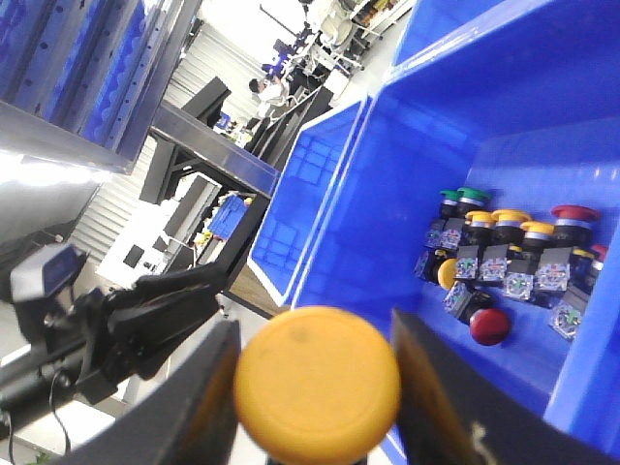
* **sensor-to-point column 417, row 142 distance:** 61.4 centimeters
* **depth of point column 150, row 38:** 93.6 centimeters
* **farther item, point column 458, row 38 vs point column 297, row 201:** point column 297, row 201
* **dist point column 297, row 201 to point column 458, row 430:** 97.8 centimeters
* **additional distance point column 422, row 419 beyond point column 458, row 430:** 2.0 centimeters
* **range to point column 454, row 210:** 58.3 centimeters
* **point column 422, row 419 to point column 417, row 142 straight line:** 55.5 centimeters
